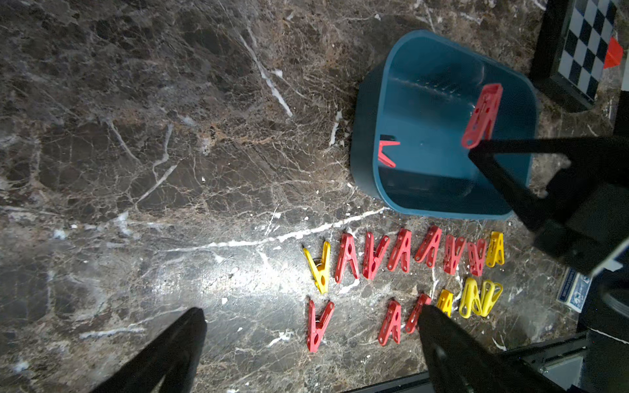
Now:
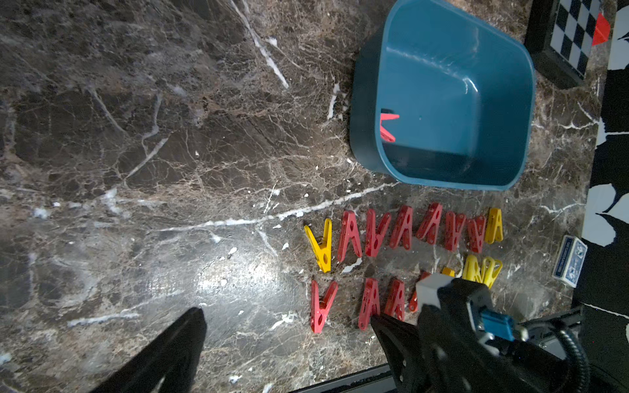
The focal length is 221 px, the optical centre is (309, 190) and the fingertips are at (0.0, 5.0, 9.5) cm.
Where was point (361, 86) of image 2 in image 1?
[363, 114]
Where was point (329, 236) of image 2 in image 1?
[327, 258]
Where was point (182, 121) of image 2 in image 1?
[190, 149]
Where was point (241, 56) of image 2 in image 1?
[248, 88]
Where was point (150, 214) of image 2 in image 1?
[158, 236]
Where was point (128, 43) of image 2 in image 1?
[143, 78]
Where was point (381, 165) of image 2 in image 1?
[377, 193]
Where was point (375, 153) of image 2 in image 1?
[372, 181]
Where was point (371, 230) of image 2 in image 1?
[369, 253]
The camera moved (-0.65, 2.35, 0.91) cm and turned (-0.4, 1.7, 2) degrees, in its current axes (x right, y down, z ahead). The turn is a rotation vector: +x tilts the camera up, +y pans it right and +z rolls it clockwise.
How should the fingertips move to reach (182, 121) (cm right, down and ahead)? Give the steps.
In image 1: (190, 149)
Lens distortion: small
With the camera's turn undone = (190, 149) rotated by (0.4, -1.7, -2) degrees = (180, 151)
Parallax in y = 151 - 121 = 30 px
Pixels from centre = 151 - 190 = -39 px
Depth = (focal length · move down - pixels from centre · move ahead) / parallax = (221 · 2.35 - (-39) · 0.91) / 30 = (519.35 - (-35.49)) / 30 = 554.84 / 30 = 18.5 cm
Right of the camera ≈ -10.6 cm
Down from the camera ≈ -5.4 cm
From the fingertips = (right, down, depth) - fingertips = (-10.6, -5.4, 18.5) - (0.0, 5.0, 9.5) = (-10.6, -10.4, 9.0) cm
Between the fingers? no
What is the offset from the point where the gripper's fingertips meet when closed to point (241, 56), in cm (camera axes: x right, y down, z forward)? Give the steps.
In image 1: (248, 88)
Lens distortion: small, but non-square pixels can throw off triangulation
Estimated depth ≈ 20.8 cm
Right of the camera ≈ -6.4 cm
Down from the camera ≈ -11.8 cm
From the fingertips = (right, down, depth) - fingertips = (-6.4, -11.8, 20.8) - (0.0, 5.0, 9.5) = (-6.4, -16.8, 11.3) cm
Between the fingers? no
